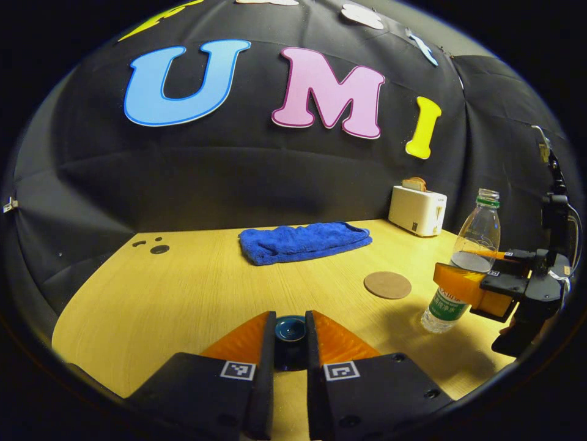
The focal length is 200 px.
Input: 62 cm: is the blue towel at (303, 240) farther than that from the camera?
Output: no
Input: Which of pixel (376, 211) and pixel (421, 340) is at the front, depth-wise?
Output: pixel (421, 340)
Input: Tell me how much more distant the white toaster at (418, 210) is than the round brown coaster at (387, 285). Report lengths in centimeters. Roughly is fine.
Output: 26 cm
Input: How far is pixel (137, 281) from the round brown coaster at (387, 285)? Report lengths in centimeters. Roughly is fine.
Output: 51 cm
Input: What's the range from the camera to the dark blue teacup lid at (290, 329)? Report lengths in centimeters. Roughly is fine.
Output: 12 cm
